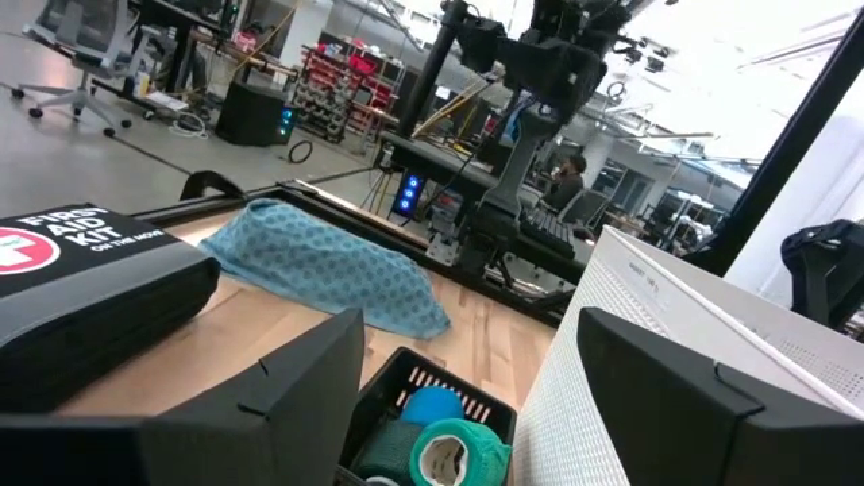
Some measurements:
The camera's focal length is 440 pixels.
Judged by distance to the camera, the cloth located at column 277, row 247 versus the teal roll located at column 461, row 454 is farther.
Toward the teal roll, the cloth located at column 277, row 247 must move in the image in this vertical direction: down.
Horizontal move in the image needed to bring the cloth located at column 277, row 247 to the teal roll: right.
